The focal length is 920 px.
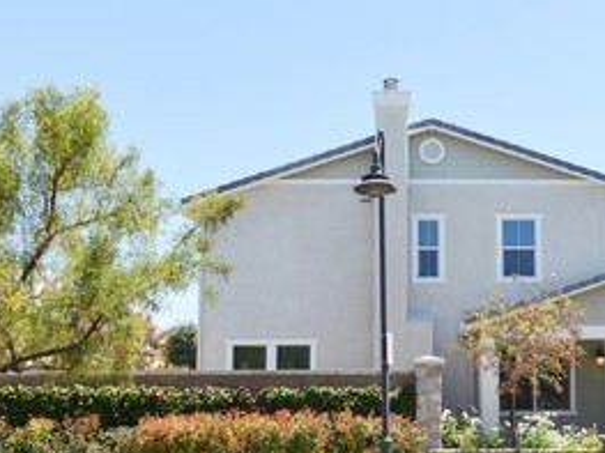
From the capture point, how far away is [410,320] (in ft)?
73.3

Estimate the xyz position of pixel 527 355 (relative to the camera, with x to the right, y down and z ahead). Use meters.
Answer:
(4.50, 2.56, 17.99)

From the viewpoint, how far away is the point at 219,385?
60.4 feet

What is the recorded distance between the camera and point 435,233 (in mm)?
23566

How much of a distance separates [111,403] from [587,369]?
11.1 metres

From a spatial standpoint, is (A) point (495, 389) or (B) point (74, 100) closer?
(B) point (74, 100)

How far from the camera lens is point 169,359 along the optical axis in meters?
51.7

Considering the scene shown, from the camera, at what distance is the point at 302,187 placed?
24.4 metres

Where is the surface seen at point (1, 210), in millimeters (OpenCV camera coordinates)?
(-4033, -175, 13526)

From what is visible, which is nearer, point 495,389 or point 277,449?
point 277,449

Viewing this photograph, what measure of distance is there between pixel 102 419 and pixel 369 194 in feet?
25.4

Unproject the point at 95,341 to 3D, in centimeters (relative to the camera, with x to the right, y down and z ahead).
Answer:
(-295, 169, 1391)

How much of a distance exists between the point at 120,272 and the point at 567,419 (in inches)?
497

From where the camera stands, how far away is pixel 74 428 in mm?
17640

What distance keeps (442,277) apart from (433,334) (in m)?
1.52

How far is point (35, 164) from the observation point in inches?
546

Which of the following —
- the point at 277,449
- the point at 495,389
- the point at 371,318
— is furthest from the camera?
the point at 371,318

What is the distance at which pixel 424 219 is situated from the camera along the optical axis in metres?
23.6

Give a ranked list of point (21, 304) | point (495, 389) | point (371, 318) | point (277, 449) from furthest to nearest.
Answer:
point (371, 318) → point (495, 389) → point (277, 449) → point (21, 304)

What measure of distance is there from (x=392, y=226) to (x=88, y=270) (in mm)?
11277

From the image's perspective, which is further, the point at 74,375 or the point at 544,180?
the point at 544,180

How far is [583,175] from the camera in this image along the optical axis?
23.3 m

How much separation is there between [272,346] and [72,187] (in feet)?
34.6
